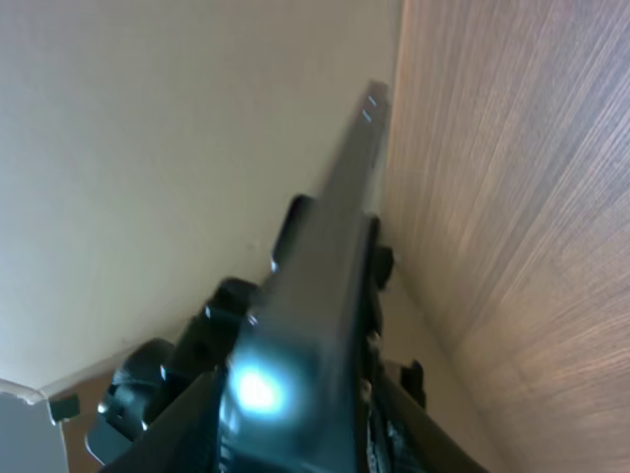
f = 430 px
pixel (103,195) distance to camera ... 48.8 centimeters
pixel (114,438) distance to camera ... 22.5 centimeters
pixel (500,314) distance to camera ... 52.9 centimeters
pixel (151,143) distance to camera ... 45.6 centimeters
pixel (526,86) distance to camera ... 32.8 centimeters
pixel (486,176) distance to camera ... 43.2 centimeters
